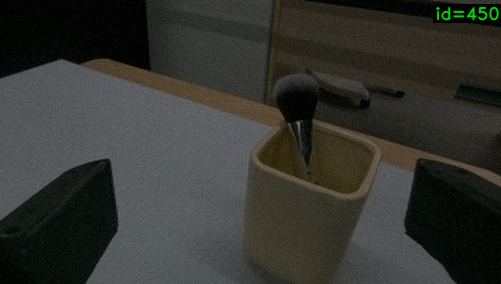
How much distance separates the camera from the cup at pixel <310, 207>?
The depth of the cup at pixel <310, 207> is 19.9 centimeters.
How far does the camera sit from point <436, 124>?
The photo places point <436, 124> at a depth of 182.4 centimeters.
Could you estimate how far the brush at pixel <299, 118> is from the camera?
The depth of the brush at pixel <299, 118> is 24.3 centimeters.
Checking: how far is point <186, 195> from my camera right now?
The photo places point <186, 195> at a depth of 33.3 centimeters.
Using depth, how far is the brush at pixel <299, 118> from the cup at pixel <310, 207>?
The actual distance between the brush at pixel <299, 118> and the cup at pixel <310, 207> is close to 7.4 centimeters.
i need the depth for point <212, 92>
Point <212, 92> sits 59.9 centimeters from the camera.
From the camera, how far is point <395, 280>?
Point <395, 280> appears at a camera distance of 26.5 centimeters.
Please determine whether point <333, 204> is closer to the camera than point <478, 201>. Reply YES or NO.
NO
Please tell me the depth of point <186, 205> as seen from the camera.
The distance from the camera to point <186, 205> comes out to 32.1 centimeters.
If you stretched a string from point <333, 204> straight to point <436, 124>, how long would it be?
Point <333, 204> and point <436, 124> are 192.2 centimeters apart.
